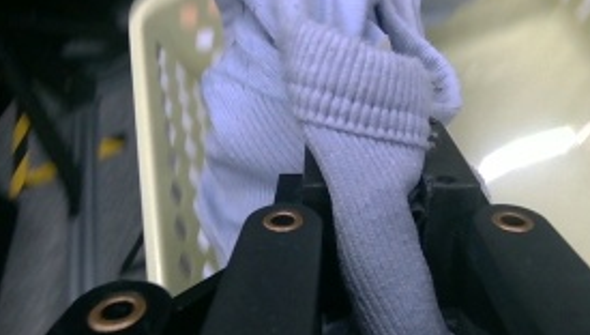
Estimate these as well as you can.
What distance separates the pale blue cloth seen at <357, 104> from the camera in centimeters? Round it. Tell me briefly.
Maybe 9cm.
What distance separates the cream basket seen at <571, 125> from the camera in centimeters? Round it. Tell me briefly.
Maybe 21cm.
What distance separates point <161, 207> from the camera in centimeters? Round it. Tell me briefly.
Maybe 18cm.
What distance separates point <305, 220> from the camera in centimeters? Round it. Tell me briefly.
Maybe 8cm.
